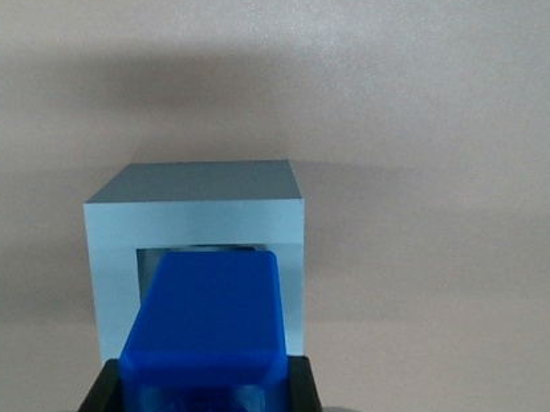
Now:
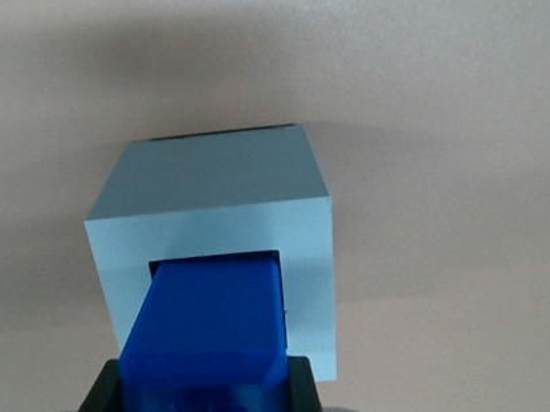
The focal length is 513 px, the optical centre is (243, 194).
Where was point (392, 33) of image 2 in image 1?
[378, 88]
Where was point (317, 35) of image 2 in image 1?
[308, 84]
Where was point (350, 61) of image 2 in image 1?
[337, 110]
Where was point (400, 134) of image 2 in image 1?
[380, 181]
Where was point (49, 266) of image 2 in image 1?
[40, 279]
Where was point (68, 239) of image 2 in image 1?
[60, 254]
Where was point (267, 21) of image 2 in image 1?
[262, 68]
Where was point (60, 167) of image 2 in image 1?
[59, 186]
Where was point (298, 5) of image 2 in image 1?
[292, 56]
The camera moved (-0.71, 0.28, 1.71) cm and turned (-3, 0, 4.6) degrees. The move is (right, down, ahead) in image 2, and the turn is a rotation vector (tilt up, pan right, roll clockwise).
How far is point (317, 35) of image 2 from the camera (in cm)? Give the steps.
In image 1: (308, 84)
Lens distortion: small
Without the rotation = (308, 84) rotated by (3, 0, -4.6) degrees = (299, 51)
Disparity in x = 299 − 317 = -18 px
Pixels from centre = 299 − 243 = 56 px
Depth = (focal length × move right − pixels from centre × move ahead) / disparity = (513 × (-0.71) − 56 × 1.71) / (-18) = (-364.23 − 95.76) / (-18) = -459.99 / (-18) = 25.6 cm
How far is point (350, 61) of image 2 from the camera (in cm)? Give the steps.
In image 1: (337, 110)
Lens distortion: small
Without the rotation = (337, 110) rotated by (3, 0, -4.6) degrees = (330, 75)
Disparity in x = 330 − 350 = -20 px
Pixels from centre = 330 − 243 = 87 px
Depth = (focal length × move right − pixels from centre × move ahead) / disparity = (513 × (-0.71) − 87 × 1.71) / (-20) = (-364.23 − 148.77) / (-20) = -513 / (-20) = 25.6 cm
